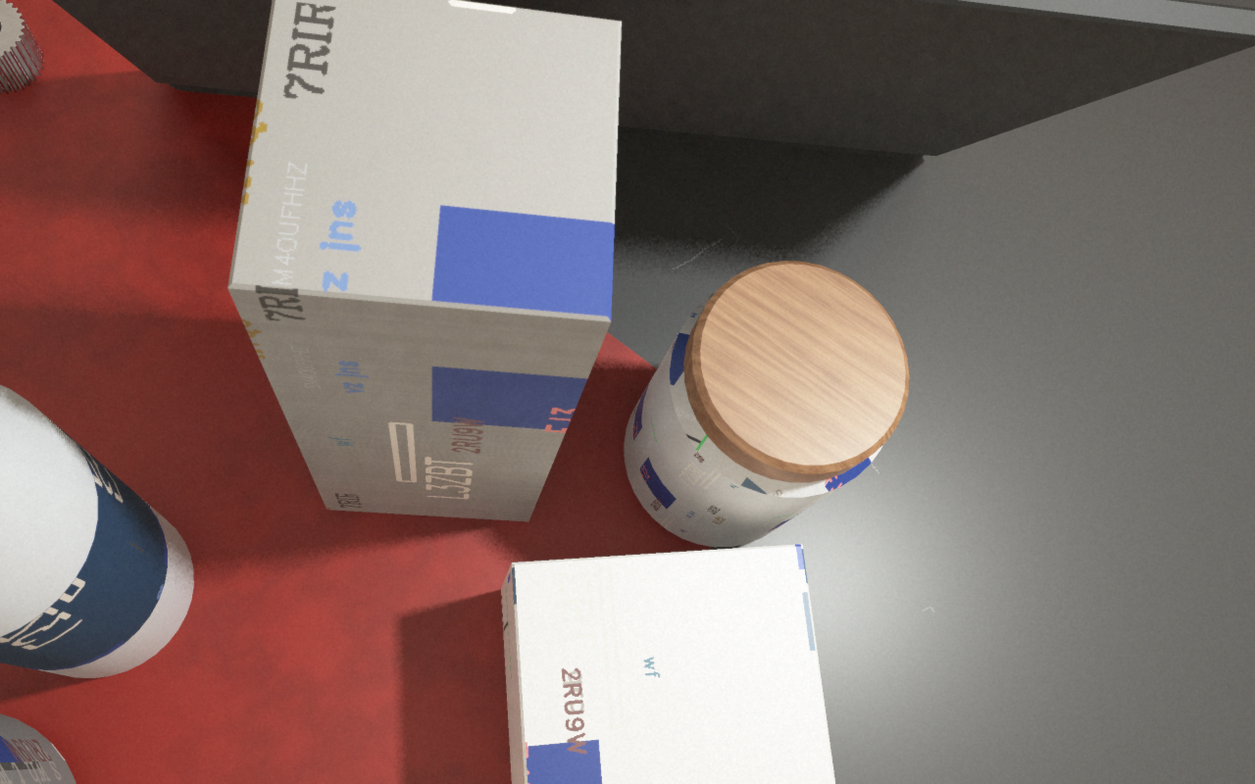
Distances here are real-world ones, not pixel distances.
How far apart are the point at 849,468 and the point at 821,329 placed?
0.042 m

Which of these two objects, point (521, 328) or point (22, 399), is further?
point (22, 399)

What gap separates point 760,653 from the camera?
0.341 metres

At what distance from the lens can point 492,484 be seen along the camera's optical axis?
0.348 meters

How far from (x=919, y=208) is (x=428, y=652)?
275mm

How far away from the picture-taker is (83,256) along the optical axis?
1.333ft

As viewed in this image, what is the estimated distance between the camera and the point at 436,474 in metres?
0.338

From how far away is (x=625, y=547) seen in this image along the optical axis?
0.406 meters

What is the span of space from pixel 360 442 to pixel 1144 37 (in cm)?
23.4

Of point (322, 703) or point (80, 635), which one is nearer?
point (80, 635)

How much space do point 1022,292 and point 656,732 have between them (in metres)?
0.258

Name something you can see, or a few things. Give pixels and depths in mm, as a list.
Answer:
- box (429, 243): 212 mm

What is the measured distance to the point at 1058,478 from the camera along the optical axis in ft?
1.462

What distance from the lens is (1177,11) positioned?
0.275 m

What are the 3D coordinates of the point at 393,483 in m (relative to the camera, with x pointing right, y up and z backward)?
(-0.075, -0.029, -0.350)

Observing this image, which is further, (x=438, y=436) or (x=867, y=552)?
(x=867, y=552)

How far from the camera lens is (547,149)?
223 millimetres

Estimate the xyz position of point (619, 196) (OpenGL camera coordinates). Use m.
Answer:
(-0.003, 0.081, -0.452)
